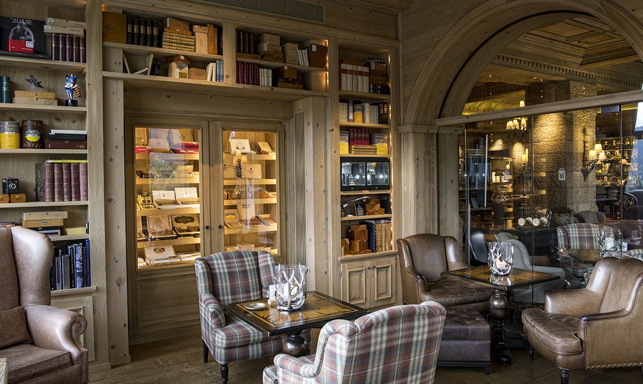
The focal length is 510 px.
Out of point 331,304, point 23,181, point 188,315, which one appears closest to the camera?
point 331,304

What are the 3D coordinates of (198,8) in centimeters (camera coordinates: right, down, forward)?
(-117, -174, 482)

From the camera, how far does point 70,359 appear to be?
3.26 m

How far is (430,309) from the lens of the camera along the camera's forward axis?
97.9 inches

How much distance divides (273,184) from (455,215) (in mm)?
2215

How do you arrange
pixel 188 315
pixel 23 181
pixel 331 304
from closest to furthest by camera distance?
pixel 331 304
pixel 23 181
pixel 188 315

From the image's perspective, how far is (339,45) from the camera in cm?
591

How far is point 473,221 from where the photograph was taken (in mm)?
5836

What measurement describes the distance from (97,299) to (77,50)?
7.06 ft

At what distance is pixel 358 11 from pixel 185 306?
3854 mm

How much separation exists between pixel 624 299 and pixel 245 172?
3856 mm

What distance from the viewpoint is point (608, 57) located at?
498 cm

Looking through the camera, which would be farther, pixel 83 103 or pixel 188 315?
pixel 188 315

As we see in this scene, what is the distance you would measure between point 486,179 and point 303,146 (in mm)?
2082

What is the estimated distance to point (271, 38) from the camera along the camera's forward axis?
533 cm

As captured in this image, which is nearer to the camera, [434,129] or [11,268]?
[11,268]

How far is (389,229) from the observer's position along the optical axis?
618 cm

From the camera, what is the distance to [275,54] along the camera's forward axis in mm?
5336

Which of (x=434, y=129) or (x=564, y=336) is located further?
(x=434, y=129)

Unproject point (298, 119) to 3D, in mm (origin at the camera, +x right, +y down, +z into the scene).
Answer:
(-268, -841, 5898)

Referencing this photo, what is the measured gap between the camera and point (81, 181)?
14.3 feet

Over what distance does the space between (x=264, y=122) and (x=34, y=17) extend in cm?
245

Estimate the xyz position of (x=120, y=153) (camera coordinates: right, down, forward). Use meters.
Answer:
(-1.80, -0.35, 4.54)
